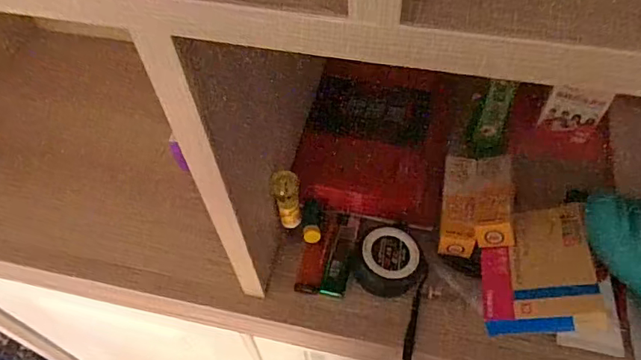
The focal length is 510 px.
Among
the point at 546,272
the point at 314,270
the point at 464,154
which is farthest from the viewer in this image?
the point at 464,154

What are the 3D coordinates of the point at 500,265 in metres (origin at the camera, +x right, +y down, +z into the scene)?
(0.150, 0.071, 0.427)

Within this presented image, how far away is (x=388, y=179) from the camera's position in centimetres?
52.1

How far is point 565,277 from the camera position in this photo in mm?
406

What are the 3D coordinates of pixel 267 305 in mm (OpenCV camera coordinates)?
(-49, 114, 470)

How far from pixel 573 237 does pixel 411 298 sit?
145mm

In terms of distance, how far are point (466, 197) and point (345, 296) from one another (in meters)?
0.144

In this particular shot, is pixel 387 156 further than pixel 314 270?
Yes

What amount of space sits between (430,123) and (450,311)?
19.1 cm

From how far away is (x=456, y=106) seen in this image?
52.7 cm

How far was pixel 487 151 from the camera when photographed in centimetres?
51.5

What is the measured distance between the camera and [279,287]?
472mm

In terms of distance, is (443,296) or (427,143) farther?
(427,143)

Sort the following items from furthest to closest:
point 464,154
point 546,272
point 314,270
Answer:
point 464,154, point 314,270, point 546,272

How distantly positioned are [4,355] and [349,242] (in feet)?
4.391

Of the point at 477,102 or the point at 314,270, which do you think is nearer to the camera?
the point at 314,270

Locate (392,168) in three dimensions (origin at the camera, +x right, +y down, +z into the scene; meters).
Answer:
(0.074, -0.012, 0.526)

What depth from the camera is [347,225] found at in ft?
1.614

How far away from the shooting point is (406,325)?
17.34 inches

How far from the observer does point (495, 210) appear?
1.514 ft

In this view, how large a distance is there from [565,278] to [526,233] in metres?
0.055

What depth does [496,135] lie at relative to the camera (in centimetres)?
51.3

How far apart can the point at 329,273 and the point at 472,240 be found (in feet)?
0.429
